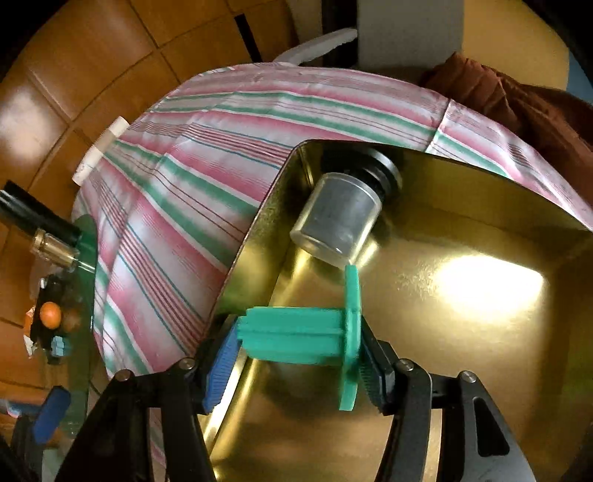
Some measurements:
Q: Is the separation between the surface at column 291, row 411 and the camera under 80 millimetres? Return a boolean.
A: False
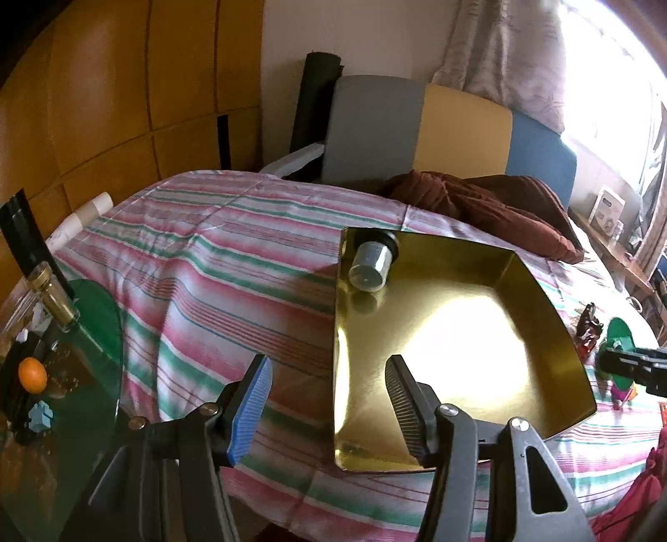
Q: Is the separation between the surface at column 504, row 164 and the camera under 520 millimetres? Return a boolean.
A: False
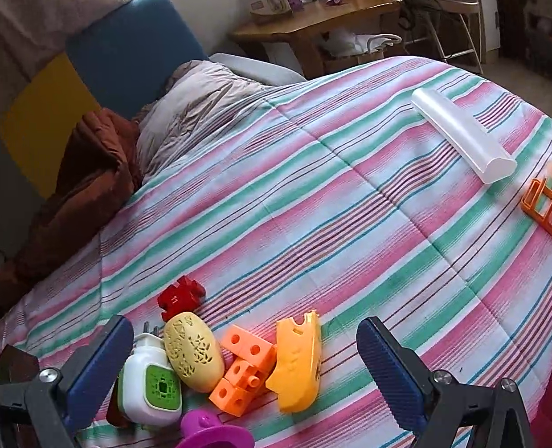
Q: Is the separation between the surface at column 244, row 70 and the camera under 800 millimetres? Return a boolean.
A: True
